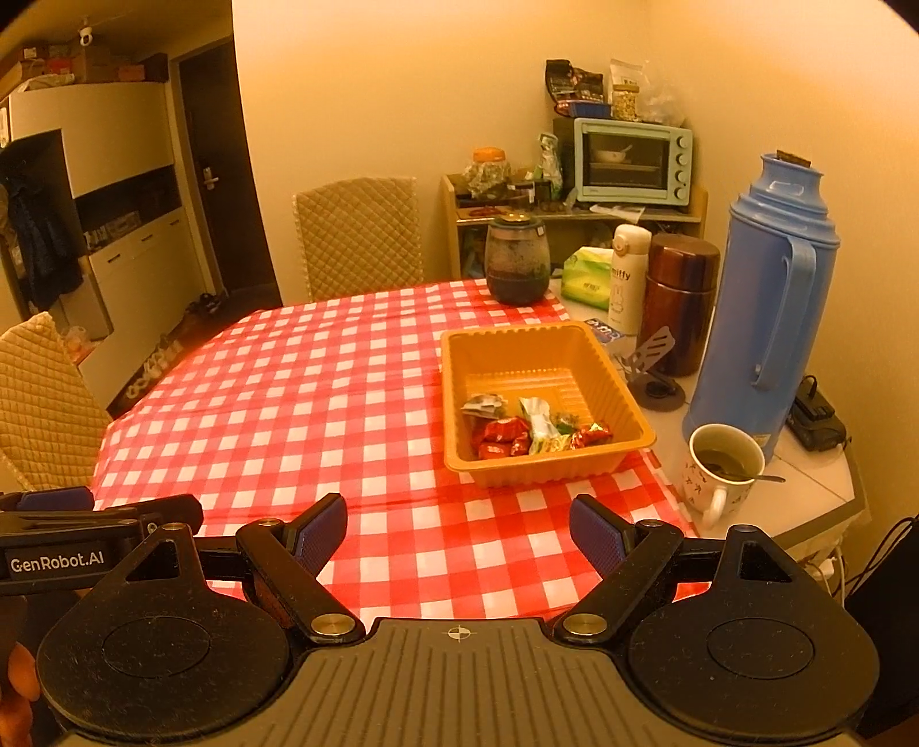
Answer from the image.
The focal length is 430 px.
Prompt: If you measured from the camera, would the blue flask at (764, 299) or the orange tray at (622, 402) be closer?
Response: the blue flask

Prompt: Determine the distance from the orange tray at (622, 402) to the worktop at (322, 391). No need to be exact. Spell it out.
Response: forty-three centimetres

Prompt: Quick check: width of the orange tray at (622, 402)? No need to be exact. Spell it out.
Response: twenty-two centimetres

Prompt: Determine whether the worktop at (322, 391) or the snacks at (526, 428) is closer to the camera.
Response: the snacks

